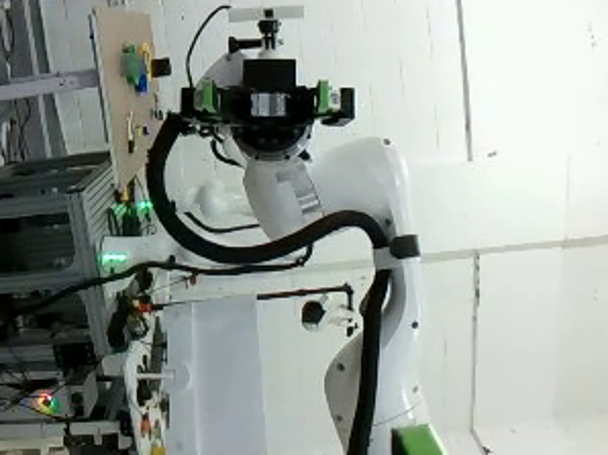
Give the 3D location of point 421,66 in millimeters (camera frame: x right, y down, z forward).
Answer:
(696, -927, 4209)

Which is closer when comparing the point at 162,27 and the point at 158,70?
the point at 158,70

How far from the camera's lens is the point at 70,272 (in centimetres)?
253.0

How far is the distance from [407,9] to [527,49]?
753 mm

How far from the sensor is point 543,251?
447.8 centimetres

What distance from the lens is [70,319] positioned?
2.842 metres

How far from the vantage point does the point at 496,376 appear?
15.341 ft

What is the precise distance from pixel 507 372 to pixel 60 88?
11.390 ft

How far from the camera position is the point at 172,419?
239.6 cm

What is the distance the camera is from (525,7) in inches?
162.06

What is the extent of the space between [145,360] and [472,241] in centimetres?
249.8

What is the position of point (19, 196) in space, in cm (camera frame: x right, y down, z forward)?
(-101.3, -11.7, 251.7)

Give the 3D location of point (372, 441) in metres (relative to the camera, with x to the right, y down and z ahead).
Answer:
(0.079, 0.231, 0.787)

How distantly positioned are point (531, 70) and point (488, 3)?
465mm

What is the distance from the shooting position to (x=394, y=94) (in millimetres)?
4255

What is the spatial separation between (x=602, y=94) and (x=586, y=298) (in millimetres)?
1274

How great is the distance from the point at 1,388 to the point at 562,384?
352.8 cm

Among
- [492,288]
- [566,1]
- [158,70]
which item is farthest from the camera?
[492,288]

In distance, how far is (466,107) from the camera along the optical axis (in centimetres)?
426.9

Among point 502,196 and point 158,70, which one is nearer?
point 158,70

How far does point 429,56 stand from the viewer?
4194mm

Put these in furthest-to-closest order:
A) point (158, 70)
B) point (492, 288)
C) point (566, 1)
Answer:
point (492, 288), point (566, 1), point (158, 70)

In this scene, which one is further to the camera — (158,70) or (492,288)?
(492,288)
